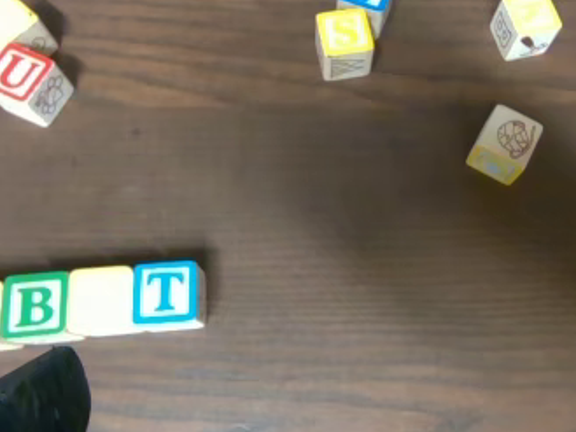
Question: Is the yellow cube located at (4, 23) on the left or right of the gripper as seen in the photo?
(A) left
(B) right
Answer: A

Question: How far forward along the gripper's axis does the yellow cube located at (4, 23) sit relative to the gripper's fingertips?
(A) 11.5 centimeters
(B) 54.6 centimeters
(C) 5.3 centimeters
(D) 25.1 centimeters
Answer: D

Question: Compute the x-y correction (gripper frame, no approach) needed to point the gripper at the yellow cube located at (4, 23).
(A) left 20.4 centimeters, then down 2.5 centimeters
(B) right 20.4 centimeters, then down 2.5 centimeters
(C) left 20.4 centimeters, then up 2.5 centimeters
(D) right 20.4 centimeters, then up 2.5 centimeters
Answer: C

